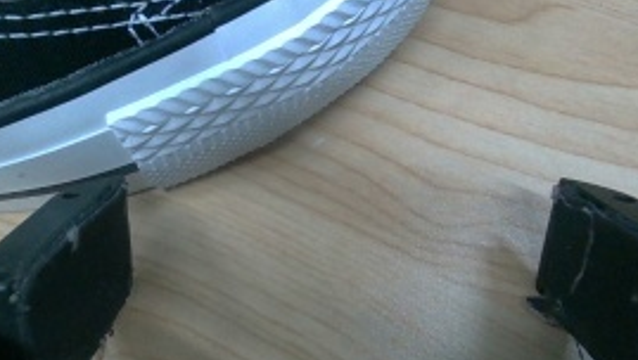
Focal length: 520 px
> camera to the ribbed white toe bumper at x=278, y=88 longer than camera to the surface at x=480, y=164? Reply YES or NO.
NO
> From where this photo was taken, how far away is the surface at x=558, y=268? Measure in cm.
8.8 cm
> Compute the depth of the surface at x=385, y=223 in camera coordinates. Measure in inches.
4.3 in
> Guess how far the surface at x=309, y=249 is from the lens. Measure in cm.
10.6 cm
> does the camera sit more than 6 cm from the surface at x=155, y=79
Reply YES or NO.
YES
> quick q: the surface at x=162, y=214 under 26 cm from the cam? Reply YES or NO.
YES
